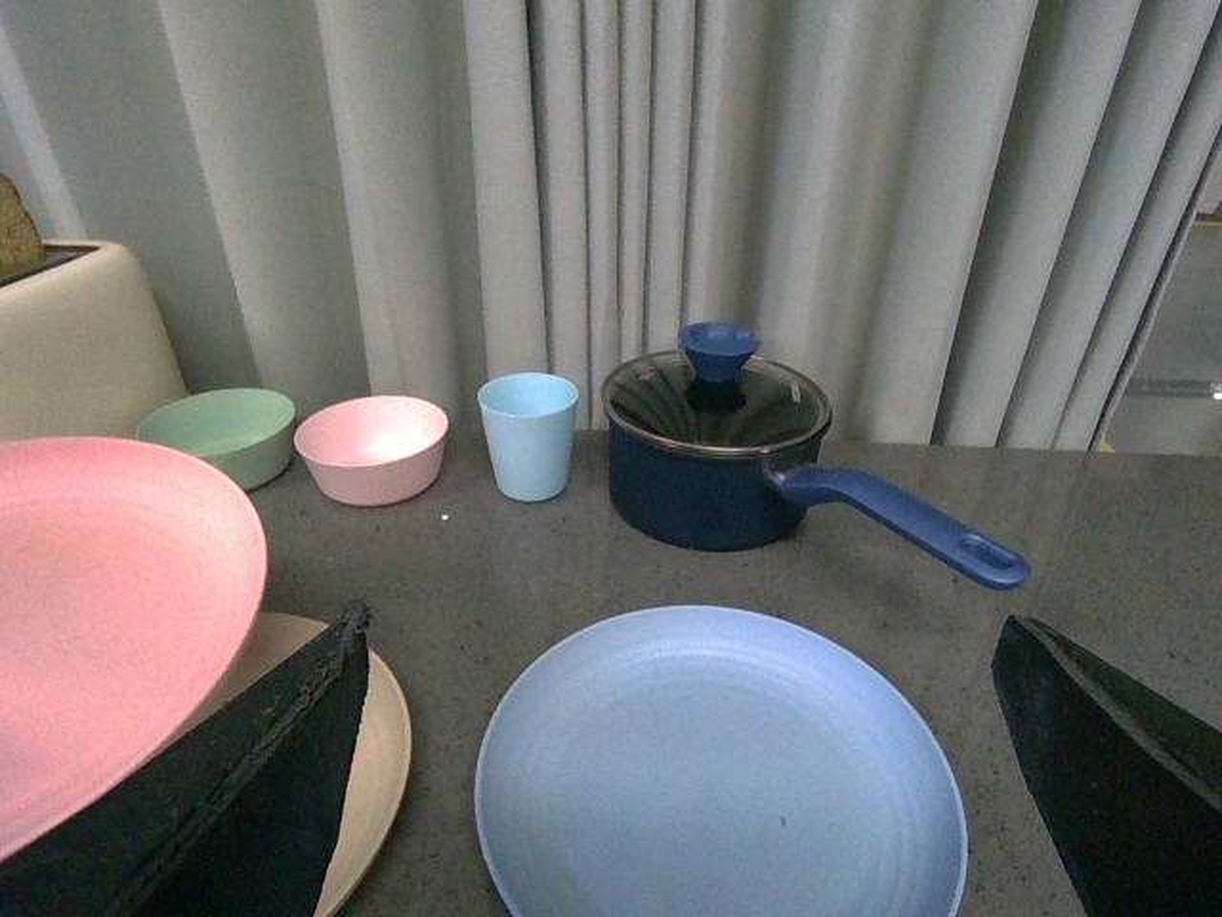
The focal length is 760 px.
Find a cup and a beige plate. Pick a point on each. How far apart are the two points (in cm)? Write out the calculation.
Cup: at (527, 396), depth ~ 63.5 cm
Beige plate: at (375, 755), depth ~ 37.3 cm
Gap across the image ~ 20.7 cm
Depth gap = 63.5 - 37.3 = 26.2 cm
Distance = sqrt(gap across the image**2 + depth gap**2) = sqrt(20.7**2 + 26.2**2) = 33.4 cm
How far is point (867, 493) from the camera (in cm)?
44.2
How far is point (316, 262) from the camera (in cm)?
68.0
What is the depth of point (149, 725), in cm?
31.1
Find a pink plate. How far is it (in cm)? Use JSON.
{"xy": [134, 549], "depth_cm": 36.9}
